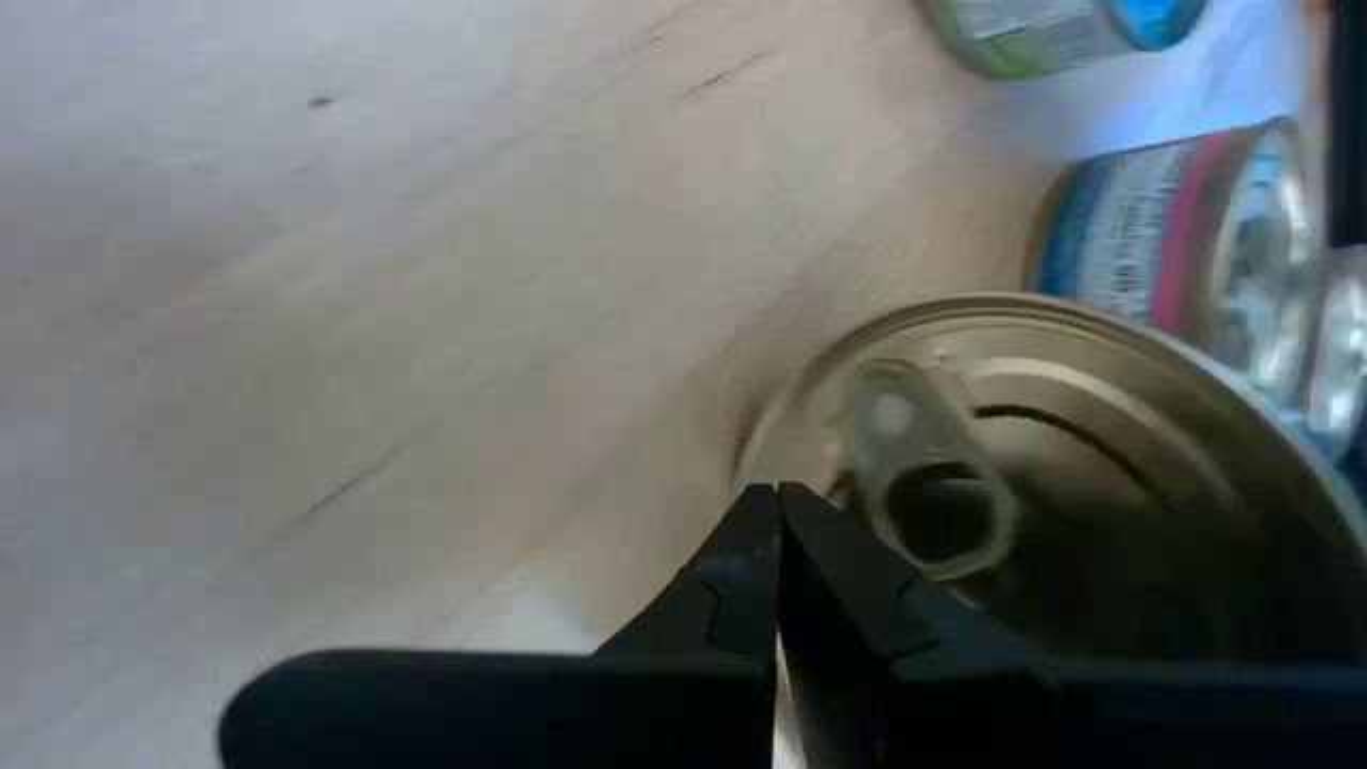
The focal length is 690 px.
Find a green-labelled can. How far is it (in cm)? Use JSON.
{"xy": [1017, 39], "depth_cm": 13.5}
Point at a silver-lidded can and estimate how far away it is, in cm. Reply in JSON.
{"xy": [1175, 244], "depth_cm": 15.4}
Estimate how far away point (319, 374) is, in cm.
7.5
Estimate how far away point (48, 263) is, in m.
0.060
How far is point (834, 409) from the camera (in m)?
0.121
